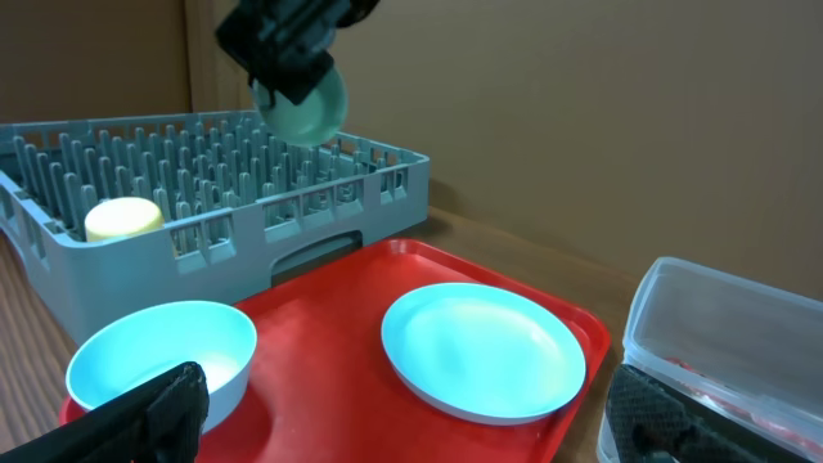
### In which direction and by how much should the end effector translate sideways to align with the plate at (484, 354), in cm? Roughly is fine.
The lateral move that lines the hand up with the plate at (484, 354) is 7 centimetres right.

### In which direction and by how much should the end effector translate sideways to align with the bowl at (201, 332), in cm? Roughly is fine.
The lateral move that lines the hand up with the bowl at (201, 332) is 17 centimetres left.

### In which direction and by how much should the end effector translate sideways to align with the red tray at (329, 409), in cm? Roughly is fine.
The lateral move that lines the hand up with the red tray at (329, 409) is 6 centimetres left.

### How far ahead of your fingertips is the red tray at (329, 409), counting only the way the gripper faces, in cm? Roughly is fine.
The gripper's remaining advance to be level with the red tray at (329, 409) is 16 centimetres.

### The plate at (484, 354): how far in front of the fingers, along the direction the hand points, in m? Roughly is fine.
The approach depth from the fingertips to the plate at (484, 354) is about 0.23 metres.

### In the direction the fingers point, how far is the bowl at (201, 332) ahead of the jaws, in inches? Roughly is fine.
Looking down the gripper's axis, the fingertips are behind the bowl at (201, 332) by 8 inches.

